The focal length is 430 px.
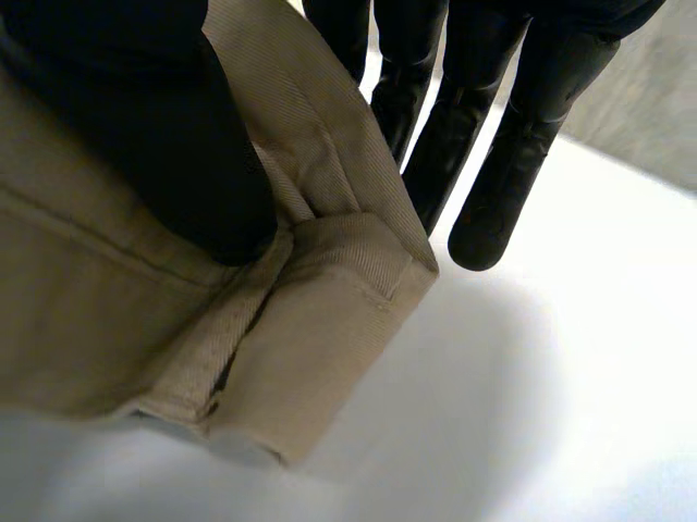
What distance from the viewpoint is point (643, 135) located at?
1.508ft

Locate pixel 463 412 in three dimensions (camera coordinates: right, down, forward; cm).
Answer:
(5.0, 6.6, 18.1)

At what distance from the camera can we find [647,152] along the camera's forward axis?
1.507 ft

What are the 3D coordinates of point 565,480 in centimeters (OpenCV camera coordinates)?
(9.0, 9.1, 17.3)

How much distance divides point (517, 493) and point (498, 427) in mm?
25

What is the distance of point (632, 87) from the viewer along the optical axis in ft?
1.509

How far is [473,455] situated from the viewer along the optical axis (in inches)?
6.81

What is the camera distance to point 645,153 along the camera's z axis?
0.461m

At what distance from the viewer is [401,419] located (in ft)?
0.585

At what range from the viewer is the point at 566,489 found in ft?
0.563

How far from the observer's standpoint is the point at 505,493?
6.63 inches

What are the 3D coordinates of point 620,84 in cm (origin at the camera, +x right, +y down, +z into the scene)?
(30.3, -19.1, 46.7)

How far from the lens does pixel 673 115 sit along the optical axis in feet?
1.433
